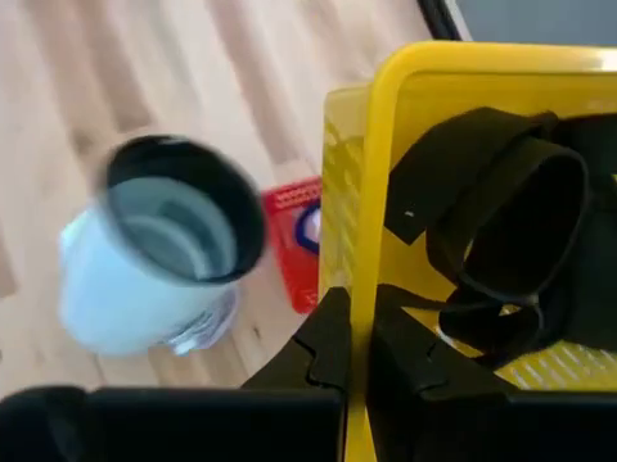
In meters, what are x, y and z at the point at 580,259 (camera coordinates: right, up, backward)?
(0.091, -0.010, -0.137)

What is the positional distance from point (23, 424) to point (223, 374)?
392 millimetres

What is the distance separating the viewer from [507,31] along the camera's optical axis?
1.488m

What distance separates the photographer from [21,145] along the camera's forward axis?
1.330 ft

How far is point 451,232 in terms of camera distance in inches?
4.56

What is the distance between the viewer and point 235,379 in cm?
40.4

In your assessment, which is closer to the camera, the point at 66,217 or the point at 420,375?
the point at 420,375

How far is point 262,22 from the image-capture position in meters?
0.456

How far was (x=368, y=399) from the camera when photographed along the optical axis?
0.281 feet

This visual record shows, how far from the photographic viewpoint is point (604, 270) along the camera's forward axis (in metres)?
0.139

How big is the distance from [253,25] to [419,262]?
1.326 ft

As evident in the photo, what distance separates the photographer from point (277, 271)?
424 millimetres

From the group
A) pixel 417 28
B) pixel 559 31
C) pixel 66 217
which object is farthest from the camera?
pixel 559 31

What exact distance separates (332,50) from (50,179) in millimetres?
319

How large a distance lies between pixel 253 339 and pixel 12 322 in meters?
0.222

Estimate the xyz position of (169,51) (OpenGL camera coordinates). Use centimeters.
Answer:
(-14.6, 18.8, -43.7)

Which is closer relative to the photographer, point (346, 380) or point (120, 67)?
point (346, 380)

